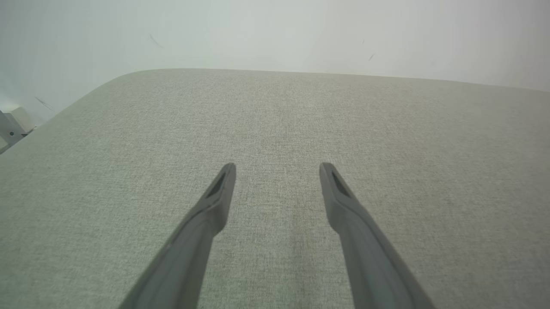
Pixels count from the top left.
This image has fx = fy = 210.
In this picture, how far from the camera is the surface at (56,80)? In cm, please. About 59.5 cm.
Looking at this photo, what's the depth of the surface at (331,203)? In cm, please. That's 8.6 cm.
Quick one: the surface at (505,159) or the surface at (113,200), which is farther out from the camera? The surface at (505,159) lies farther out.
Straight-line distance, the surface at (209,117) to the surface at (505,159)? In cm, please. It comes to 35.2 cm.
